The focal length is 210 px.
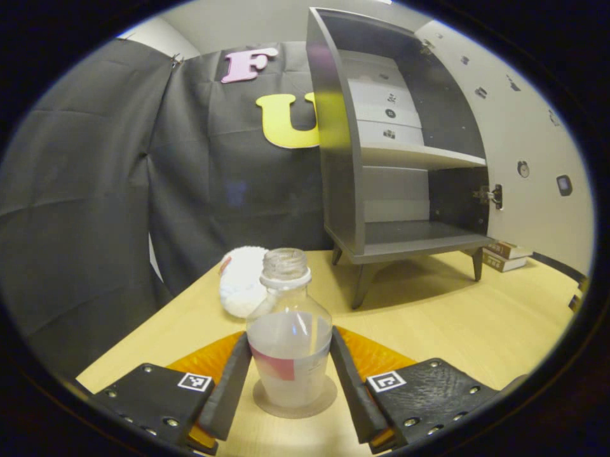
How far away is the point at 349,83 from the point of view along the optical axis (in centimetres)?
53.0

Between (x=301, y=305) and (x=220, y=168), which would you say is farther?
(x=220, y=168)

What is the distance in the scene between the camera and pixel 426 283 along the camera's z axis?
43.6cm

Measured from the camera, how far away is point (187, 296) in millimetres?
410

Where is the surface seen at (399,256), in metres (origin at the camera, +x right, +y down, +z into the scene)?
(0.163, 0.053, 0.317)

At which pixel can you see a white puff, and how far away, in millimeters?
(240, 282), 327 millimeters

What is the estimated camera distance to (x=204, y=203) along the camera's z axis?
69.5cm

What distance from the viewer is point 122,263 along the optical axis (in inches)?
19.74

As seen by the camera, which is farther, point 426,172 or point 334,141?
point 426,172

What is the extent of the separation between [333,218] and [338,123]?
25.0 centimetres

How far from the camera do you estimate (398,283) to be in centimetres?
45.9

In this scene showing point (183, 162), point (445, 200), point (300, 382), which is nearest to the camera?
point (300, 382)

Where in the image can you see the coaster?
(327, 395)

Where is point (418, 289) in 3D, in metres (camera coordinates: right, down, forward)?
(0.277, 0.163, 0.415)

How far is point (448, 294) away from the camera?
363mm

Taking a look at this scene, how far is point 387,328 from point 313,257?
44.0cm

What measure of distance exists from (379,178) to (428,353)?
530mm

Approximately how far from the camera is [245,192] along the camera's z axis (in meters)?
0.71

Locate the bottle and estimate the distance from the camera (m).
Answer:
[289,337], 0.104 m

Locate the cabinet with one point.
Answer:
(393, 139)

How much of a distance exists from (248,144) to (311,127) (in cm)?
25.4
